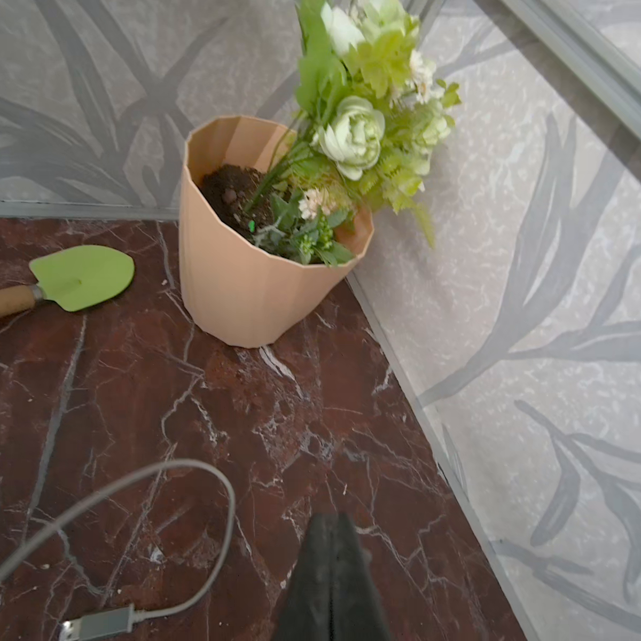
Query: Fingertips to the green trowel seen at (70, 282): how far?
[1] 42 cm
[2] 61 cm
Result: [1] 42 cm
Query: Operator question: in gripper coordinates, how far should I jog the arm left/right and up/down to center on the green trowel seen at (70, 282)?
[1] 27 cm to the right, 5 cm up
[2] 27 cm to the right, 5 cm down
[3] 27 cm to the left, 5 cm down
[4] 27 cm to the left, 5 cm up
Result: [3] 27 cm to the left, 5 cm down
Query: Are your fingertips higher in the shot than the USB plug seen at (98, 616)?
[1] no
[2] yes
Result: [2] yes
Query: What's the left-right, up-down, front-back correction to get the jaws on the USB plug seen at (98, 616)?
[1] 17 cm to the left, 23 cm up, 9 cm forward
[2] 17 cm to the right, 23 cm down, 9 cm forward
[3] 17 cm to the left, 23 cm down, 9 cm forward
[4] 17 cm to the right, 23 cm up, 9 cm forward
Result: [3] 17 cm to the left, 23 cm down, 9 cm forward
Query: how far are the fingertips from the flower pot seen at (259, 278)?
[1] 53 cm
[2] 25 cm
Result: [2] 25 cm
